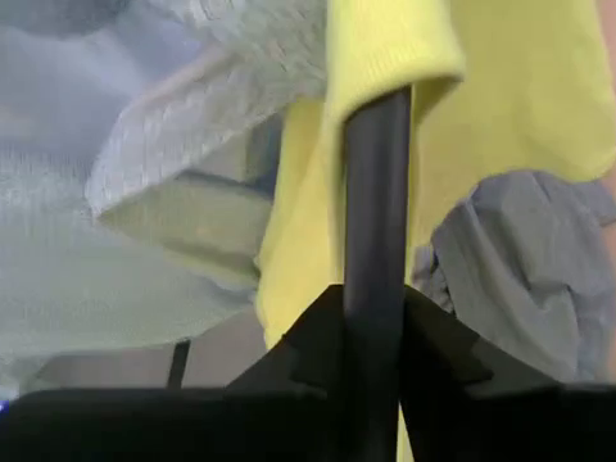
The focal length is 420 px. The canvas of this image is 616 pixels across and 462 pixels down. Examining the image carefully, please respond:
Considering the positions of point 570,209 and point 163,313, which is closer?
point 163,313

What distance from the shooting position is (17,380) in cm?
20.7

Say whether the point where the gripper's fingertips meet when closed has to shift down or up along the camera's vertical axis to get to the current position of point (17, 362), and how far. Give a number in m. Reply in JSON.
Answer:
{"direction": "down", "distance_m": 0.043}

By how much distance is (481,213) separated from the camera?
0.398 metres

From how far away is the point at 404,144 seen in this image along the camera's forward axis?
79 millimetres

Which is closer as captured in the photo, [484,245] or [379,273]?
[379,273]

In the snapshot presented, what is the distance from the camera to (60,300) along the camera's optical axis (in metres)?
0.211

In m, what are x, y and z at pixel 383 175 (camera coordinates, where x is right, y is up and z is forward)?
(0.014, 0.011, 0.078)

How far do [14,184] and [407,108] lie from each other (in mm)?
187

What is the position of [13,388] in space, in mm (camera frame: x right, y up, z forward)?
(-142, -76, 206)

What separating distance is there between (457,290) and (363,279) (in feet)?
1.175

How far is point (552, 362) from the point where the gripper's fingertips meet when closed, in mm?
325

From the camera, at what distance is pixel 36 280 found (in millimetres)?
204

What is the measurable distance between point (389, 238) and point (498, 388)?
3.3cm

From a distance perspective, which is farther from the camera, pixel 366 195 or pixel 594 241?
pixel 594 241

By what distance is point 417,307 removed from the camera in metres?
0.088

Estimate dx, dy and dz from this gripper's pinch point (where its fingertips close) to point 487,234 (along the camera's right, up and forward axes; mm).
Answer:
(158, 17, 285)

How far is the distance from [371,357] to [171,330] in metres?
0.180

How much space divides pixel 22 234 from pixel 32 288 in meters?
0.027

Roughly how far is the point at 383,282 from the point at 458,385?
2.4 cm

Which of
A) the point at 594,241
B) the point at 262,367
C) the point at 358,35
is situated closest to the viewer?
the point at 262,367

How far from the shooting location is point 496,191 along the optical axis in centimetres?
39.7

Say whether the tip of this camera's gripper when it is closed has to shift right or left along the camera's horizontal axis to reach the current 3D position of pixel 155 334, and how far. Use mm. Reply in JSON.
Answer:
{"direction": "left", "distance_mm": 99}

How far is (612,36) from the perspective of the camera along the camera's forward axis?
0.445m

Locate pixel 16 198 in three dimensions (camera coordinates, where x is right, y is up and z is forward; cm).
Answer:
(-13.1, 1.5, 19.2)

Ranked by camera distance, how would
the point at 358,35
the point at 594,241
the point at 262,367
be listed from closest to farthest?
the point at 262,367
the point at 358,35
the point at 594,241

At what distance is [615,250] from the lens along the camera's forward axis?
1.251ft
